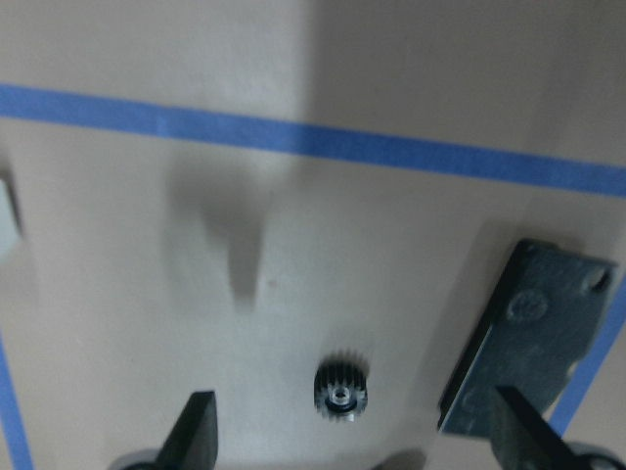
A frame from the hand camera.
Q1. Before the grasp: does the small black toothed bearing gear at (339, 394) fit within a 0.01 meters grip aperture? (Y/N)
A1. N.

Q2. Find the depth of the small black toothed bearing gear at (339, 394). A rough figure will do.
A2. 18 centimeters.

